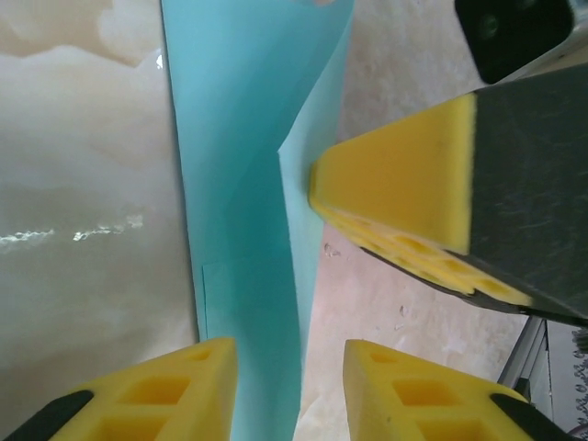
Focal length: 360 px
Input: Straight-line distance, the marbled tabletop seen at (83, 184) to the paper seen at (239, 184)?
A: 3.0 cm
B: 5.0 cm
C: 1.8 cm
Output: B
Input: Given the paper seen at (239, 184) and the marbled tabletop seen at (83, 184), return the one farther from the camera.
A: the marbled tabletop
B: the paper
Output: B
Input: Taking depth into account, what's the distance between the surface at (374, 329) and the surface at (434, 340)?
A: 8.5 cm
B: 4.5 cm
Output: A
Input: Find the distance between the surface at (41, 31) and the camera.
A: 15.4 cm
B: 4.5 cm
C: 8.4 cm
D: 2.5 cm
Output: C
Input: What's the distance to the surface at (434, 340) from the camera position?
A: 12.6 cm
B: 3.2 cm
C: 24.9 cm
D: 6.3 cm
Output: C
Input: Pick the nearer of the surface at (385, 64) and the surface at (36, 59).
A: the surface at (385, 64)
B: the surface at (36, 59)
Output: B
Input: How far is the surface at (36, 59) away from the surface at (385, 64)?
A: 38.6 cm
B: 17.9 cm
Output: B
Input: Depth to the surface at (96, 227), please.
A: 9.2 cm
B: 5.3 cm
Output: A
